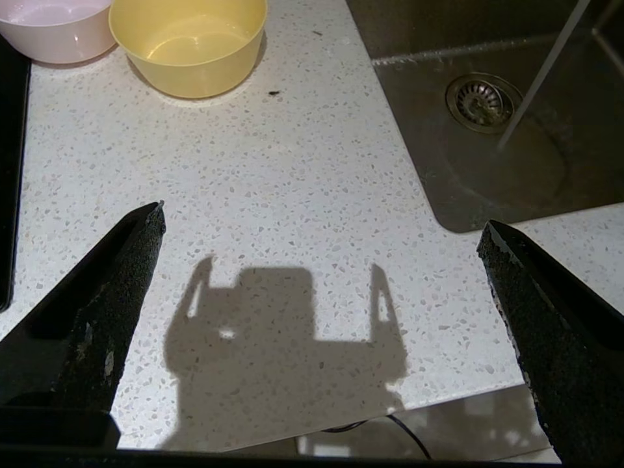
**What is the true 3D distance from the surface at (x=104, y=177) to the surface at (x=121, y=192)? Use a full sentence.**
As the crow flies, the surface at (x=104, y=177) to the surface at (x=121, y=192) is 20 mm.

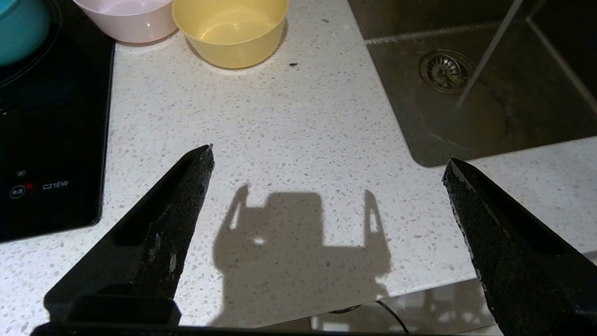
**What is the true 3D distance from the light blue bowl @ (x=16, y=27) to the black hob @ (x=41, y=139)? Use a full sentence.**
As the crow flies, the light blue bowl @ (x=16, y=27) to the black hob @ (x=41, y=139) is 116 mm.

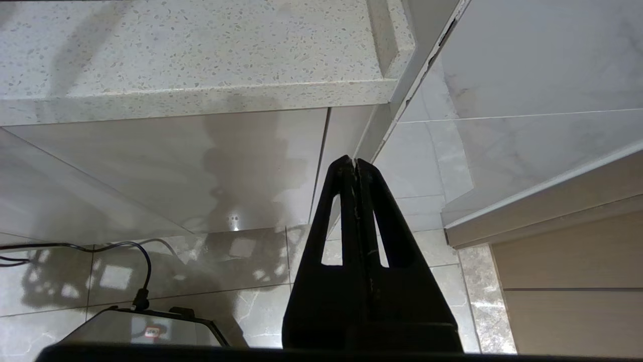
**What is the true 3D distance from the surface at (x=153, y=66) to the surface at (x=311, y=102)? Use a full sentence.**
As the crow flies, the surface at (x=153, y=66) to the surface at (x=311, y=102) is 142 mm.

